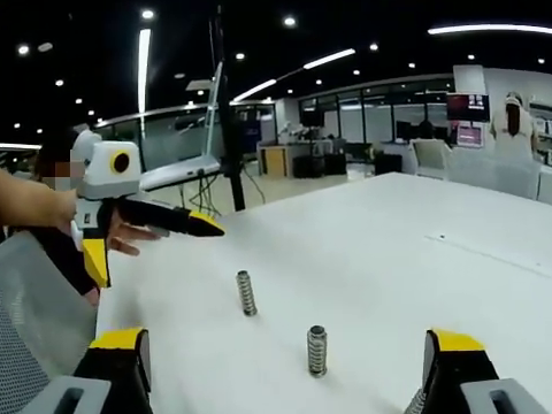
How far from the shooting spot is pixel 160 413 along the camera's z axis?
135mm

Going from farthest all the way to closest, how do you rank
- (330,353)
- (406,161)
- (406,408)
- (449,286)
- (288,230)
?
(406,161), (288,230), (449,286), (330,353), (406,408)

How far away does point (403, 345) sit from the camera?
190 mm

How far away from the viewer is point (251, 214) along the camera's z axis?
2.213 ft

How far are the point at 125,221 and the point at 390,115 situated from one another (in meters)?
5.896

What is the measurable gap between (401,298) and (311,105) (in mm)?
6292

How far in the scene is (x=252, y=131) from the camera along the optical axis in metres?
5.721

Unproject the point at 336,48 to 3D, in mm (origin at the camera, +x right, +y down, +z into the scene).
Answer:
(1177, -3187, 4035)

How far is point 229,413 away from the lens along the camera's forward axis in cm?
14.2

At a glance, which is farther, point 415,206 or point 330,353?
point 415,206

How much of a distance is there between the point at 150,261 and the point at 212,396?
1.151 feet

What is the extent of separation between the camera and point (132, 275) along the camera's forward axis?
0.389 m

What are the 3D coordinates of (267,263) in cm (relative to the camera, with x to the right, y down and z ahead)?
(-1.4, 9.3, 39.4)

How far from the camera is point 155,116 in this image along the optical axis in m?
5.025

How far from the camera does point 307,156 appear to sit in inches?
200.81

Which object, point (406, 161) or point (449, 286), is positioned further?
point (406, 161)

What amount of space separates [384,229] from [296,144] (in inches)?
191.72

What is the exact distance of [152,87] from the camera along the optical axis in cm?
443.0

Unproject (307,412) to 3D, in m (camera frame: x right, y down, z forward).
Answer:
(0.025, 0.159, 0.140)

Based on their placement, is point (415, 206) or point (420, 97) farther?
point (420, 97)

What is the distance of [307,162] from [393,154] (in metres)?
1.807

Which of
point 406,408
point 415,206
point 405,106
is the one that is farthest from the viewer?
point 405,106

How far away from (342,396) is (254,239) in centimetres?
37.1
